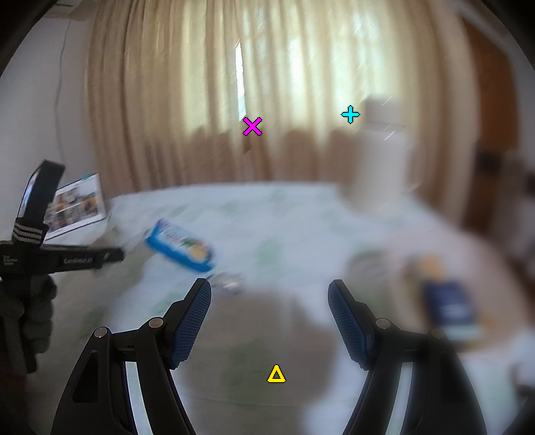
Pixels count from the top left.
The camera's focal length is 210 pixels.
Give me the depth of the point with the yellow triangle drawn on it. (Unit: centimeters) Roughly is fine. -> 14 cm
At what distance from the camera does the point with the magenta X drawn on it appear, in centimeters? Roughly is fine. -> 86 cm
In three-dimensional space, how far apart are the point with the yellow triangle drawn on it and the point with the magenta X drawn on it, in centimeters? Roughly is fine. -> 93 cm
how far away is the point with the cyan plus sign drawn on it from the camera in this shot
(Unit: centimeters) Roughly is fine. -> 81 cm
